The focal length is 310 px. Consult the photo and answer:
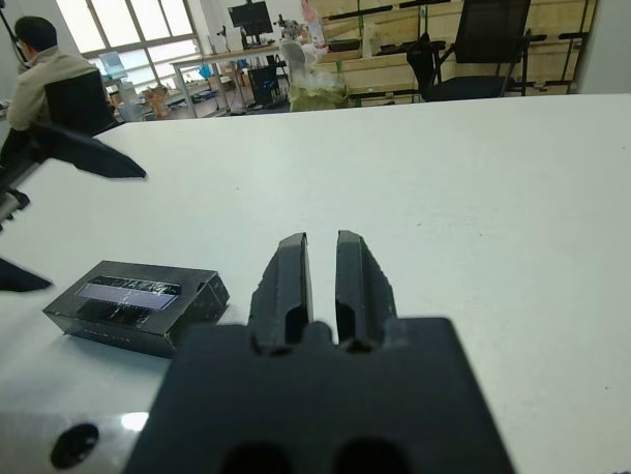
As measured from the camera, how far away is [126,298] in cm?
20.9

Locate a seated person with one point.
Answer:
(48,66)

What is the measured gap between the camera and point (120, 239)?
0.33m

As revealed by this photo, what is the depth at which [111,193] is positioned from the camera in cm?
46.1

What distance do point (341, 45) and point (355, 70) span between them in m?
0.46

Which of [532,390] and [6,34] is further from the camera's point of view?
[6,34]

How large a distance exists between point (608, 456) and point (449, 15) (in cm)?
284.2

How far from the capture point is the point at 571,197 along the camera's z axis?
26.2cm

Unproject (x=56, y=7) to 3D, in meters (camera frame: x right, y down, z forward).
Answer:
(-2.589, -2.291, 3.119)

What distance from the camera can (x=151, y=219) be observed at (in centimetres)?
36.2

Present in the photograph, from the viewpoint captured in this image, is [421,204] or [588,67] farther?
[588,67]

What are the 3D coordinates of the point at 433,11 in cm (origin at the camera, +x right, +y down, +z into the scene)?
(86.8, -164.7, 228.8)

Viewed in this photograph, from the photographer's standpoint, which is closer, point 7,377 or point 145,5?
point 7,377

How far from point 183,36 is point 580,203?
5491mm

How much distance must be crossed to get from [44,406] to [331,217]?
9.55 inches

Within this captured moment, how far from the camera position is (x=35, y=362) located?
205 mm

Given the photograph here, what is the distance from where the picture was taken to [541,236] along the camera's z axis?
224 millimetres

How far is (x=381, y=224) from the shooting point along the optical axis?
0.902 ft
